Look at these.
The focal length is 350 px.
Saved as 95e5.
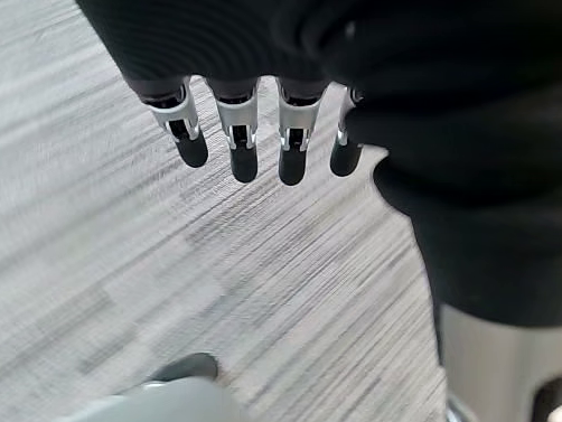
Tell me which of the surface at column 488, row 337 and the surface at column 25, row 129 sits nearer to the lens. The surface at column 488, row 337.
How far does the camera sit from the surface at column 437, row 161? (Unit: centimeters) 7 centimeters.
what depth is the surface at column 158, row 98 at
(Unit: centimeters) 12 centimeters.
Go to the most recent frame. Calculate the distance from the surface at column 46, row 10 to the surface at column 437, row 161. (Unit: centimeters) 81 centimeters.
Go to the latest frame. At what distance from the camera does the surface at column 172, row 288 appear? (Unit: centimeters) 56 centimeters.
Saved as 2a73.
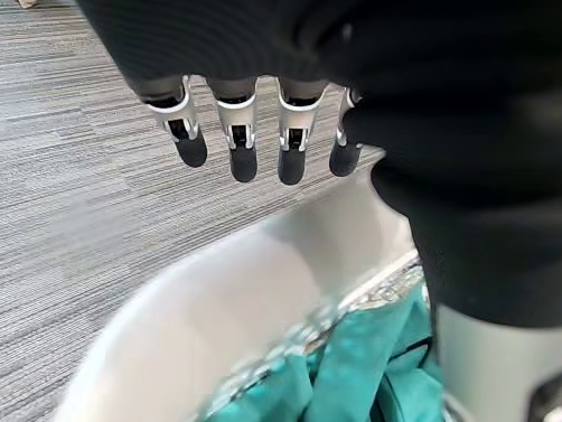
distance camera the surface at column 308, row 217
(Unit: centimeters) 13 centimeters.
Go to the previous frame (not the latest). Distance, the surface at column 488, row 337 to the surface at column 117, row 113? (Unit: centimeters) 66 centimeters.
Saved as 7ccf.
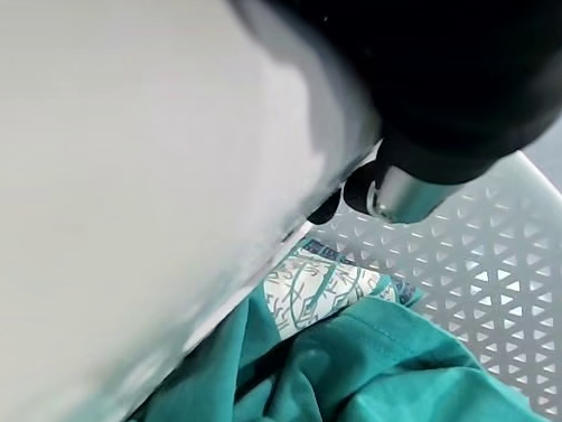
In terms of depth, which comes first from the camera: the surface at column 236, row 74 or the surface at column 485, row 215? The surface at column 236, row 74.
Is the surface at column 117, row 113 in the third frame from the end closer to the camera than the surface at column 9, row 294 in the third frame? Nope.
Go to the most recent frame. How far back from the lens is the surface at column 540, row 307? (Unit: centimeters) 19 centimeters.
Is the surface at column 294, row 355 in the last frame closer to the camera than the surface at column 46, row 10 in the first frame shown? Yep.
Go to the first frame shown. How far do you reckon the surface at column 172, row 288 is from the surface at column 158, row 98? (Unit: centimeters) 49 centimeters.
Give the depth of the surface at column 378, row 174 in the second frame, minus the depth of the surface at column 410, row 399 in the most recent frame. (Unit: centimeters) -6 centimeters.
